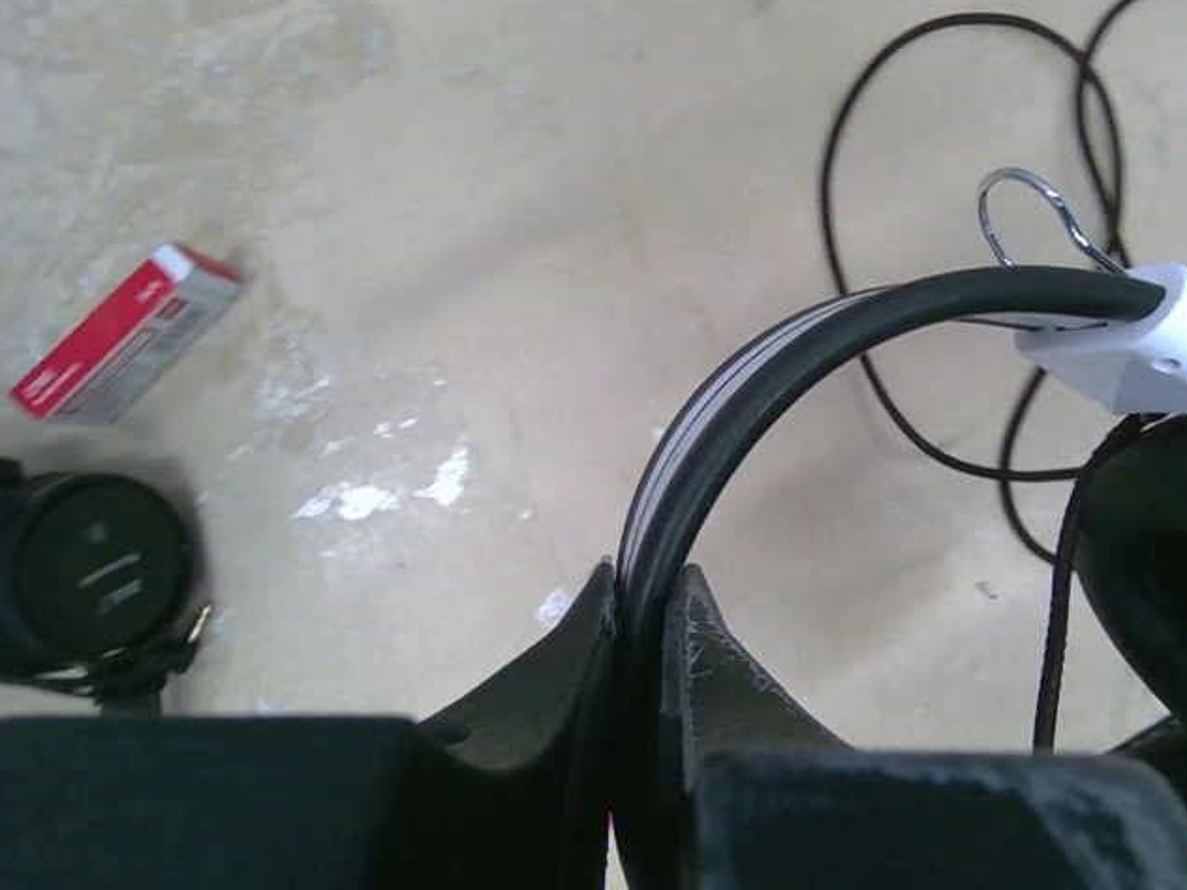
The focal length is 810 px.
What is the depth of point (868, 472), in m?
0.350
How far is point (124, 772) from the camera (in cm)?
3.4
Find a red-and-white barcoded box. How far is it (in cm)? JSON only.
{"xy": [100, 368], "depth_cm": 28.0}
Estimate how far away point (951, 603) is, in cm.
35.7
